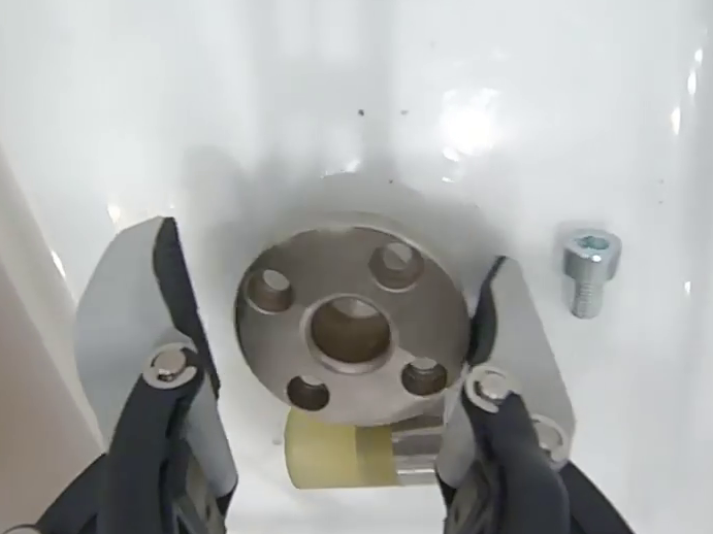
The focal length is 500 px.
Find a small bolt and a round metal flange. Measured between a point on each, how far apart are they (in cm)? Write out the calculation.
Small bolt: at (588, 265), depth ≈ 11.4 cm
Round metal flange: at (348, 331), depth ≈ 12.4 cm
Offset across the image ≈ 5.8 cm
Depth offset = 12.4 − 11.4 = 1.0 cm
Distance = √(offset across the image² + depth offset²) = √(5.8² + 1.0²) = 5.9 cm
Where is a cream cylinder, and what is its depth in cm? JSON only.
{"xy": [337, 456], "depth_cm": 14.0}
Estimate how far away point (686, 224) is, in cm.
10.8
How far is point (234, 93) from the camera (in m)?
0.12
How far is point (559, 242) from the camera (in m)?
0.12
